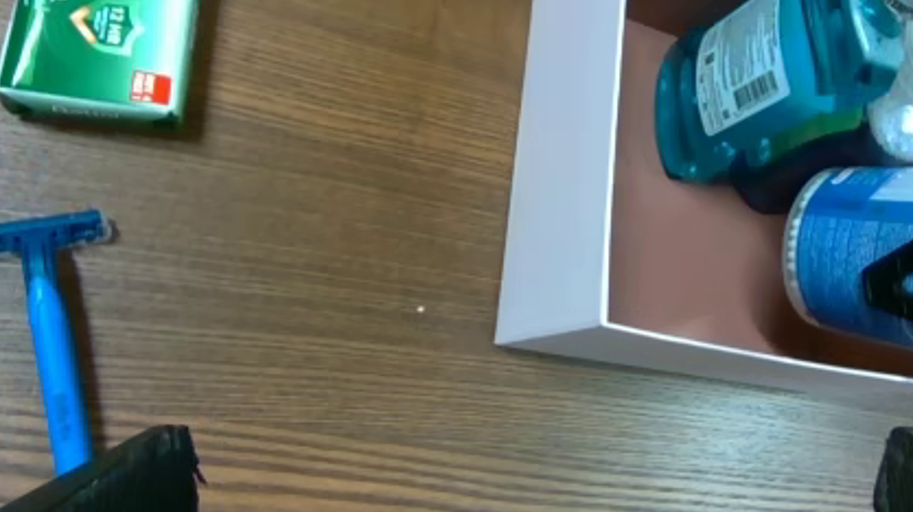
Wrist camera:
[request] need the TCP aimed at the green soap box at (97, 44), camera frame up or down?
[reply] Up
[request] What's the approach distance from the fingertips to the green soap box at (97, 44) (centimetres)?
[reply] Roughly 17.5 centimeters
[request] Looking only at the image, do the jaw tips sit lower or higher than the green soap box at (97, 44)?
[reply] Lower
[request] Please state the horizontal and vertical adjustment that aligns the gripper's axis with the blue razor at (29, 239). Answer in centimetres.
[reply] Left 17.0 centimeters, then down 4.0 centimeters
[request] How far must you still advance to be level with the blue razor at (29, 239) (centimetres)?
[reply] Roughly 13.5 centimeters
